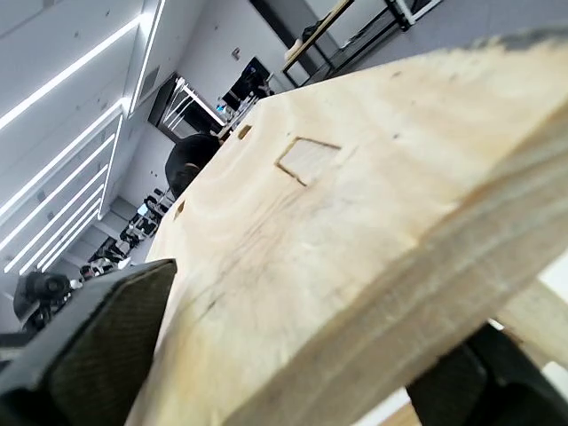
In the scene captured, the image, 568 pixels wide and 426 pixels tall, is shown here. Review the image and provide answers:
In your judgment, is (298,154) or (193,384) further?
(298,154)

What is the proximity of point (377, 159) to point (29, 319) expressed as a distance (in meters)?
0.347

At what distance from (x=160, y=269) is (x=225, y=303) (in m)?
0.023

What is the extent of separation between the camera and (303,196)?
0.242 feet

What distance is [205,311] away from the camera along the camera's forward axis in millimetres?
76

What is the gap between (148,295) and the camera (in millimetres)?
73

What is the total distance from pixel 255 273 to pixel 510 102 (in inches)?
2.62

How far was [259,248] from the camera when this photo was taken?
0.074 m

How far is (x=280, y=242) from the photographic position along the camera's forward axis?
0.069 metres

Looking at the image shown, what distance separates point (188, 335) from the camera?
7.6 cm

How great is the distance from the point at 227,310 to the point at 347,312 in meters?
0.034

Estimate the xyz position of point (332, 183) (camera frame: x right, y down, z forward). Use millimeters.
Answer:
(14, -14, 69)

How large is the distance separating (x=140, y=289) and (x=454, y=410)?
0.254 feet

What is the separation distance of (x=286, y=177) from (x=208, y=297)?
0.045m

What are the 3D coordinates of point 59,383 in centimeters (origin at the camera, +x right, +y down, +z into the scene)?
(-4.1, 2.7, 5.0)

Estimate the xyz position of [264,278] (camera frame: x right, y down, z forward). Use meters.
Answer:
(-0.004, 0.010, 0.066)

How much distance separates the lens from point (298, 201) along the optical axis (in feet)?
0.242

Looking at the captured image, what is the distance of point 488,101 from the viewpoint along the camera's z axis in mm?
59

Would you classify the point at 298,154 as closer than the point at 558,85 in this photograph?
No

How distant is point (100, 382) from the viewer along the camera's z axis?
60mm

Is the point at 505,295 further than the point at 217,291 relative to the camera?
No
